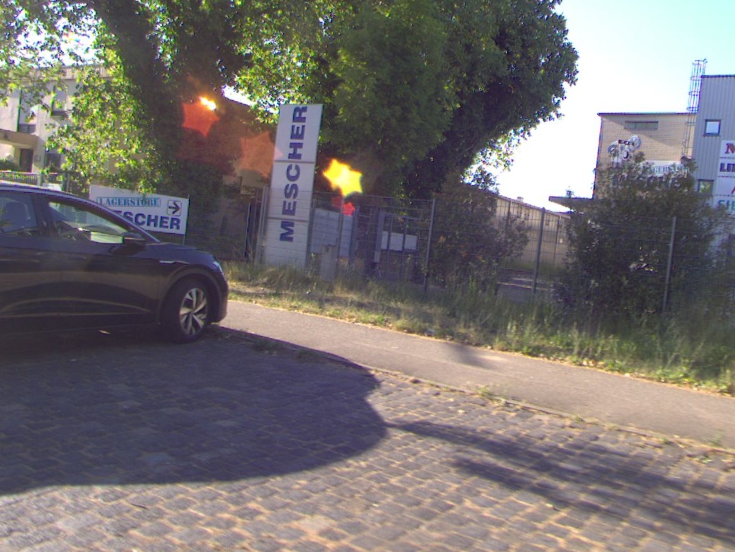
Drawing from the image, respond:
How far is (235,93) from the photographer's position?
28360 mm

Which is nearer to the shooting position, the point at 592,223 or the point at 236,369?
the point at 236,369

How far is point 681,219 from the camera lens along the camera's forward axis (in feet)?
38.9

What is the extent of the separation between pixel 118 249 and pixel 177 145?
747 inches

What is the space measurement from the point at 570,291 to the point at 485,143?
29211 mm

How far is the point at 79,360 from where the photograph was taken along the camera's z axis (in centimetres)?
711

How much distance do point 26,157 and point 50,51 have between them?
10212mm

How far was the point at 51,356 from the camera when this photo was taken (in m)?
7.13

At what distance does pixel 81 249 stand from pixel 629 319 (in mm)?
8839

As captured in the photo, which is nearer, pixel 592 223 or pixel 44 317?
pixel 44 317

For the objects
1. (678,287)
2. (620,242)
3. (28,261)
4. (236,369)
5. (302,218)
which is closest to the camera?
(28,261)

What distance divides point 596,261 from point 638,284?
85 centimetres

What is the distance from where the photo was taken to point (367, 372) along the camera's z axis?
747cm

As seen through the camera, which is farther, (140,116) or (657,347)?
(140,116)

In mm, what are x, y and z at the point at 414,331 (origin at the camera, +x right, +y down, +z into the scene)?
(723, 807, 10192)

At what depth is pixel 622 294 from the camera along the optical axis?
39.2ft

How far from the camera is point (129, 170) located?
26.4 meters

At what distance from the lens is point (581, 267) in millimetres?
12615

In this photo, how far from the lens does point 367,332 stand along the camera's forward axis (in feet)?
32.9

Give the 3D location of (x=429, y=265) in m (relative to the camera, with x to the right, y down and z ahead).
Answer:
(1.36, -0.21, 14.46)

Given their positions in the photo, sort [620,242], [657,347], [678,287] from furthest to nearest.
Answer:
[620,242] → [678,287] → [657,347]

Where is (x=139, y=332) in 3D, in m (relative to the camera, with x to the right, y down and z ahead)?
(-2.78, 0.68, 8.74)

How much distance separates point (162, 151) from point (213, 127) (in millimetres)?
2053
